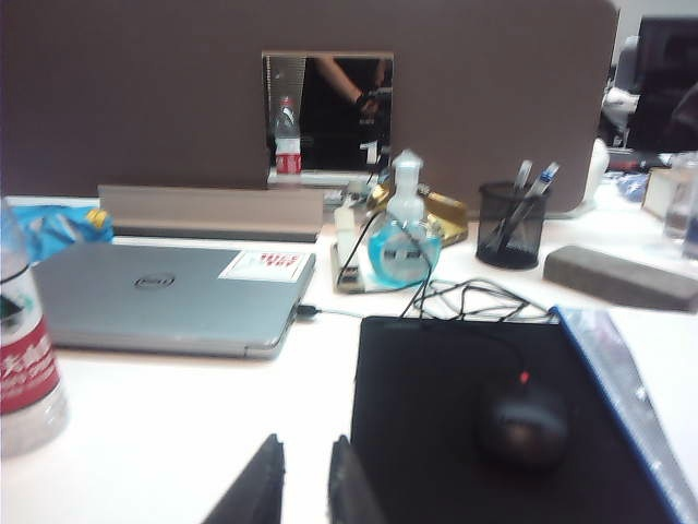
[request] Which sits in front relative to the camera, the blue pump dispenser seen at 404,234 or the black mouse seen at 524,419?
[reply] The black mouse is closer.
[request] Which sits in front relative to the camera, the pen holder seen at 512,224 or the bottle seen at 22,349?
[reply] The bottle is closer.
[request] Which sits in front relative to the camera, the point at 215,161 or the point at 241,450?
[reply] The point at 241,450 is closer.
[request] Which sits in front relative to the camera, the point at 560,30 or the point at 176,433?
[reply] The point at 176,433 is closer.
